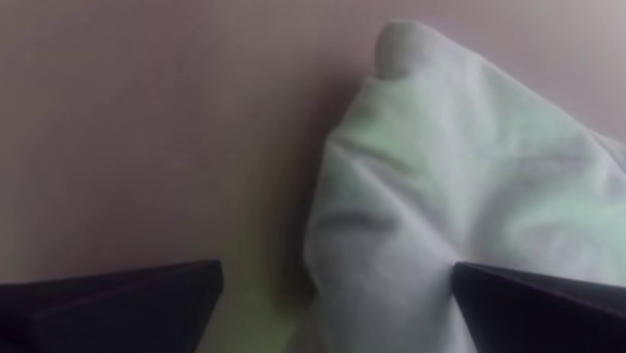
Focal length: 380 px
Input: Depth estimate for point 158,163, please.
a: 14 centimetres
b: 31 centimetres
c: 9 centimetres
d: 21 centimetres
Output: a
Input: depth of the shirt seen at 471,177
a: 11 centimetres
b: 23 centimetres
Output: a
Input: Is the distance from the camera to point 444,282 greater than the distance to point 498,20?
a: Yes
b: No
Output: b
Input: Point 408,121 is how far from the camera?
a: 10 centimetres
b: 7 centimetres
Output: a
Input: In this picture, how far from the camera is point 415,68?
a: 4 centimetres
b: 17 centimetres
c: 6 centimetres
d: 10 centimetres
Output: d
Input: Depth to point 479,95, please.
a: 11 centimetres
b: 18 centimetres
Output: a
